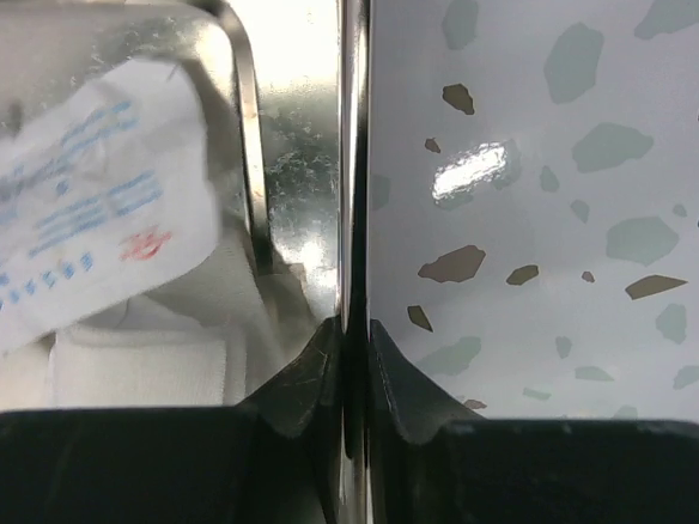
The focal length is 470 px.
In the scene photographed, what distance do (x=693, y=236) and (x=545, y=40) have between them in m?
0.077

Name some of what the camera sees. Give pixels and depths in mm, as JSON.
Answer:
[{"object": "tray", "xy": [296, 122], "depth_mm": 130}]

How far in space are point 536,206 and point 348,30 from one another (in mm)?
72

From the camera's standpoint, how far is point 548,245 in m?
0.144

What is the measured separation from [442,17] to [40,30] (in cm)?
10.2

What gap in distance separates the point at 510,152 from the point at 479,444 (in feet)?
0.376

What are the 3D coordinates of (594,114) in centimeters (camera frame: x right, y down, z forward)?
(6.6, -4.0, 12.6)

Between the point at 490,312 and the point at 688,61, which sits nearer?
the point at 688,61

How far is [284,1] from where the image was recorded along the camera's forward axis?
11.8 centimetres

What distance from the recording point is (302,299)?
0.510 feet

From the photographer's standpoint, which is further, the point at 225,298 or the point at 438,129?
the point at 225,298

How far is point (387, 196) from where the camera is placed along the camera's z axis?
13.9 cm

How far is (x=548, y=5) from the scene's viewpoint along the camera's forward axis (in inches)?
4.54

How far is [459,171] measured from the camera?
13.5cm

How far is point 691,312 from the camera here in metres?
0.152

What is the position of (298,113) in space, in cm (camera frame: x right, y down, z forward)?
(-1.4, -4.0, 12.9)

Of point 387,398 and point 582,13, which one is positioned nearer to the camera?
point 387,398

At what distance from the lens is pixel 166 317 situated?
15.8cm
